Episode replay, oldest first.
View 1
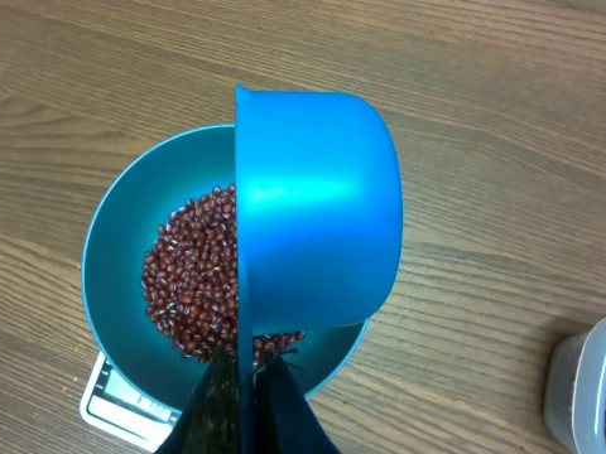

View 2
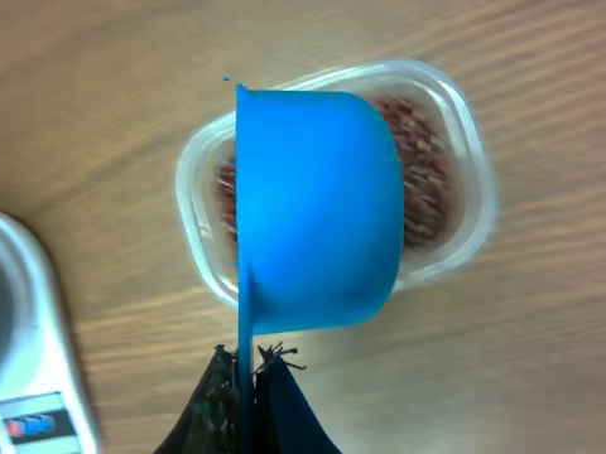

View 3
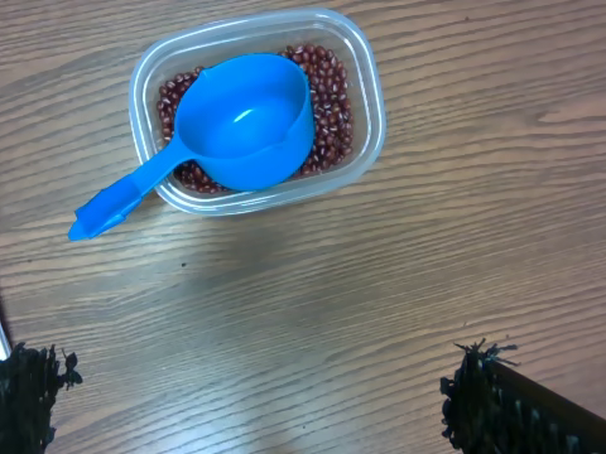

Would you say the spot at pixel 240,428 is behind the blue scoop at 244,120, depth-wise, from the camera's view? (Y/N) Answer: Y
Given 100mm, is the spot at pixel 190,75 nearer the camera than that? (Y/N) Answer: N
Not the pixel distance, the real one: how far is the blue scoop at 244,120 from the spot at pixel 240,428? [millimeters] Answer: Around 258mm.
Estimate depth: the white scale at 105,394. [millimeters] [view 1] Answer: About 284mm.
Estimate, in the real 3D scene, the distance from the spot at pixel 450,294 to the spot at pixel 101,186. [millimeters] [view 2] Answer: It's about 266mm.
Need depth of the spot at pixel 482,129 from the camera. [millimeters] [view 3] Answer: Maybe 367mm.
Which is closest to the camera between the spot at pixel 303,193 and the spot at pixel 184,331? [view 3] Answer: The spot at pixel 303,193, I think.
